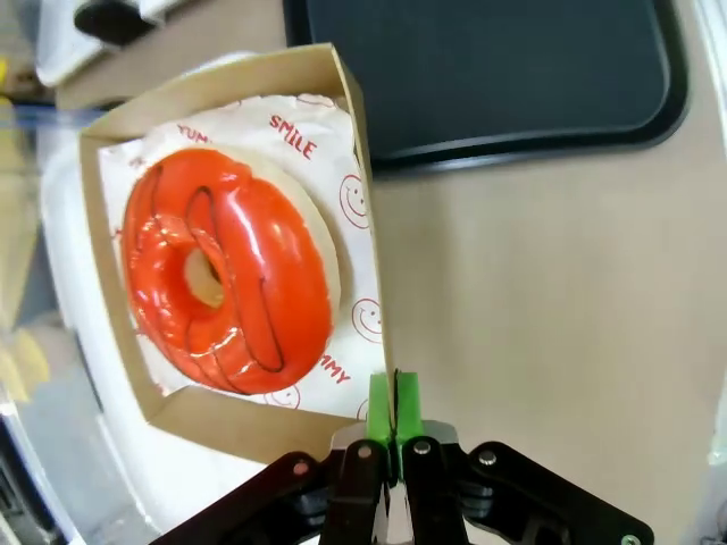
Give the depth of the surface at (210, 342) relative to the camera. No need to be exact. 0.13 m
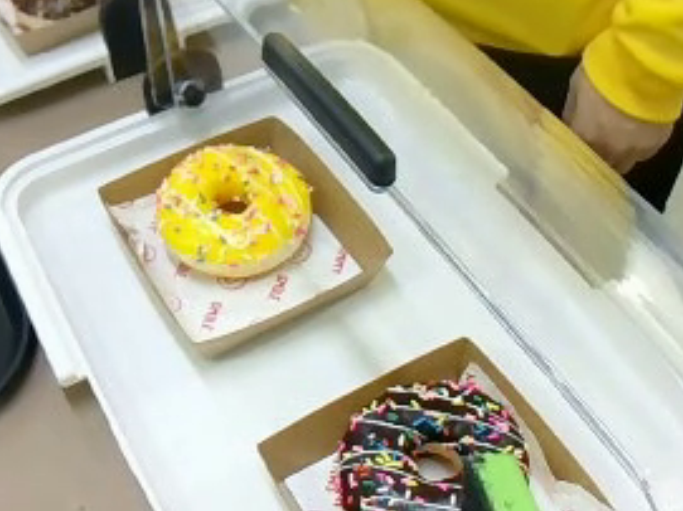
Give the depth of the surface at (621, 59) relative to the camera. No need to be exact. 0.55 m
